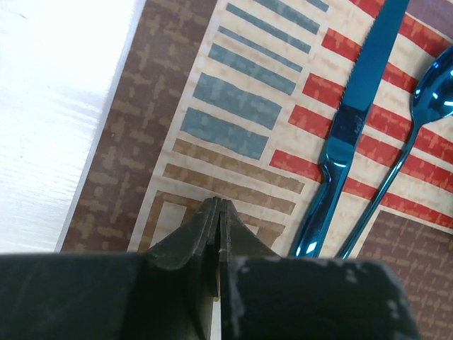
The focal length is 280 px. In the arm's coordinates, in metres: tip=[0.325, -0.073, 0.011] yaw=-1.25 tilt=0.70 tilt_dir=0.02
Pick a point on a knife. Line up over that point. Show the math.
Knife: at (338, 149)
Spot straight below the gripper: (220, 201)
Offset right in the image ≈ 0.069 m
Offset up in the image ≈ 0.027 m
Image right, in the arm's axes = (cos(yaw), sin(yaw)) = (cos(-1.25), sin(-1.25)) = (0.315, -0.949)
Image up, in the arm's axes = (-sin(yaw), cos(yaw)) = (0.949, 0.315)
Move = offset right × image right + offset up × image up = 0.069 × (0.315, -0.949) + 0.027 × (0.949, 0.315) = (0.047, -0.057) m
Target = tip + move = (0.325, -0.073) + (0.047, -0.057) = (0.372, -0.130) m
Length of the move = √(0.047² + (-0.057)²) = 0.074 m
Already lined up (within 0.02 m)? 0.074 ≥ 0.02, so no
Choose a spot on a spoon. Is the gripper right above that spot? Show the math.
Spoon: at (432, 105)
Spot straight below the gripper: (220, 201)
Offset right in the image ≈ 0.127 m
Offset up in the image ≈ 0.052 m
Image right, in the arm's axes = (cos(yaw), sin(yaw)) = (cos(-1.25), sin(-1.25)) = (0.315, -0.949)
Image up, in the arm's axes = (-sin(yaw), cos(yaw)) = (0.949, 0.315)
Move = offset right × image right + offset up × image up = 0.127 × (0.315, -0.949) + 0.052 × (0.949, 0.315) = (0.089, -0.104) m
Target = tip + move = (0.325, -0.073) + (0.089, -0.104) = (0.414, -0.177) m
Length of the move = √(0.089² + (-0.104)²) = 0.137 m
Lined up (within 0.02 m)? 0.137 ≥ 0.02, so no
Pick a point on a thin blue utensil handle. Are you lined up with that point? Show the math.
Thin blue utensil handle: at (347, 248)
Spot straight below the gripper: (220, 201)
Offset right in the image ≈ 0.082 m
Offset up in the image ≈ -0.038 m
Image right, in the arm's axes = (cos(yaw), sin(yaw)) = (cos(-1.25), sin(-1.25)) = (0.315, -0.949)
Image up, in the arm's axes = (-sin(yaw), cos(yaw)) = (0.949, 0.315)
Move = offset right × image right + offset up × image up = 0.082 × (0.315, -0.949) + (-0.038) × (0.949, 0.315) = (-0.010, -0.090) m
Target = tip + move = (0.325, -0.073) + (-0.010, -0.090) = (0.315, -0.163) m
Length of the move = √((-0.010)² + (-0.090)²) = 0.091 m
Lined up (within 0.02 m)? 0.091 ≥ 0.02, so no
